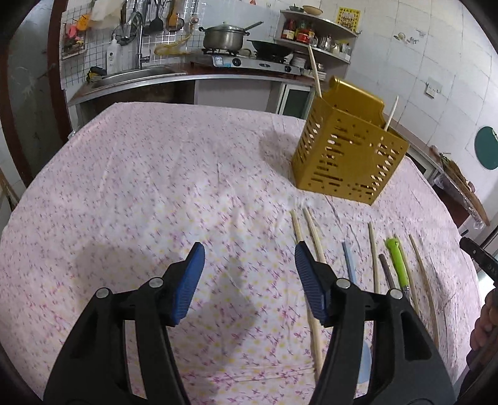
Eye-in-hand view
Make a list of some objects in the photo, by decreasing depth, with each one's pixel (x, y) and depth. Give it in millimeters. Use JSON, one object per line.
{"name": "corner shelf", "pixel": [322, 54], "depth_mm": 1487}
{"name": "black frying pan", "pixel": [262, 47], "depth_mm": 1040}
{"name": "gas stove", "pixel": [225, 60], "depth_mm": 833}
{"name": "metal sink", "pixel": [126, 77], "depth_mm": 684}
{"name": "yellow plastic basket", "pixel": [343, 150], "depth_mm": 229}
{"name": "green handled peeler", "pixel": [392, 244], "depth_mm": 223}
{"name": "wooden chopstick", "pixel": [319, 248], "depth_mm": 206}
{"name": "wooden chopstick", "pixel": [315, 328], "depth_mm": 143}

